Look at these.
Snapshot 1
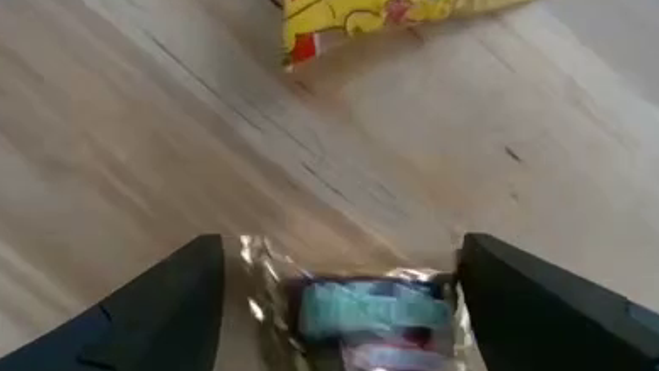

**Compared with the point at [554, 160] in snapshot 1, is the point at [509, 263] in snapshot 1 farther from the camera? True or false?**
False

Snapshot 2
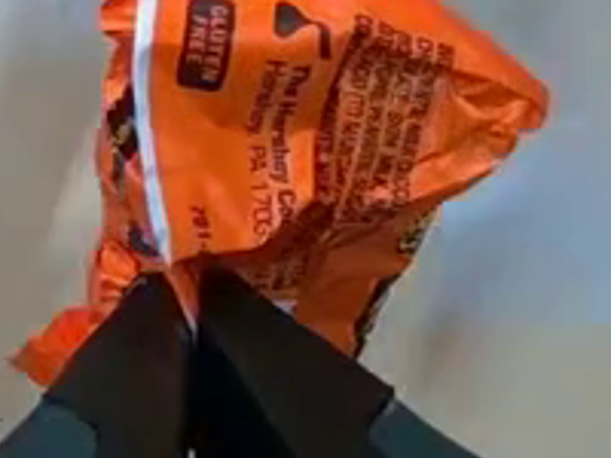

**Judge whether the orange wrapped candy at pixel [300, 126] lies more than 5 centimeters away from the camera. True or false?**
True

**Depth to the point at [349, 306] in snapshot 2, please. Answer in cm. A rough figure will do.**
12

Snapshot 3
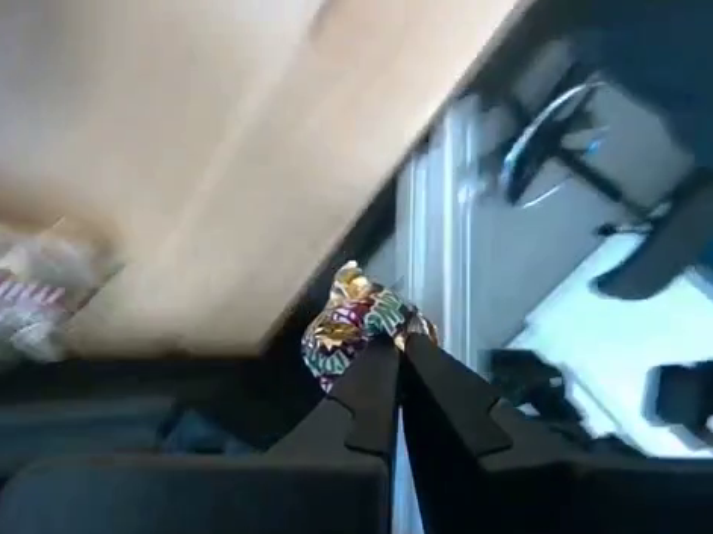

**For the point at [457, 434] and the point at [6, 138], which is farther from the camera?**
point at [6, 138]

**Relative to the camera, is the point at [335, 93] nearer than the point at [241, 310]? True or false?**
True

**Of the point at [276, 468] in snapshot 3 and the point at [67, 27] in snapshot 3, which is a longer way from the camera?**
point at [67, 27] in snapshot 3

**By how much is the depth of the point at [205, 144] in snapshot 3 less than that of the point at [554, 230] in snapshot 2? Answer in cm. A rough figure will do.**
27

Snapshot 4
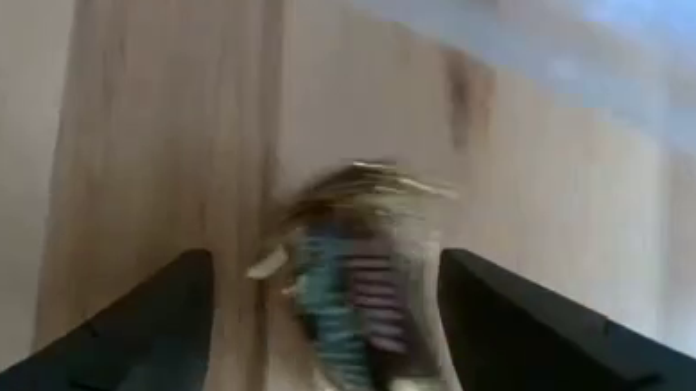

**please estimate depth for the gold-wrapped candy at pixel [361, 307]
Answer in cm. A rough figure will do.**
11

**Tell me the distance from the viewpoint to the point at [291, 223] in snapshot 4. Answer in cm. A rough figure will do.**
11

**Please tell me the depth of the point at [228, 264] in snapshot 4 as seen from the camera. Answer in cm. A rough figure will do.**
11

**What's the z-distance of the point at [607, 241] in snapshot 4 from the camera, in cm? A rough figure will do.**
13

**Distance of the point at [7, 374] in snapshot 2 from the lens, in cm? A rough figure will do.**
29

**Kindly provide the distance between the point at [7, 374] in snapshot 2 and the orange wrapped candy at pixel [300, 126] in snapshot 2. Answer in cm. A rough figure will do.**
21

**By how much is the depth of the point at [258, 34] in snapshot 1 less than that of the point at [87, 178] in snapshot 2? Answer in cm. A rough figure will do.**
20

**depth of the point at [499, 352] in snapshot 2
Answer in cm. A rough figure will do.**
37

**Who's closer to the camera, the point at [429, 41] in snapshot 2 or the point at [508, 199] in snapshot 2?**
point at [429, 41] in snapshot 2

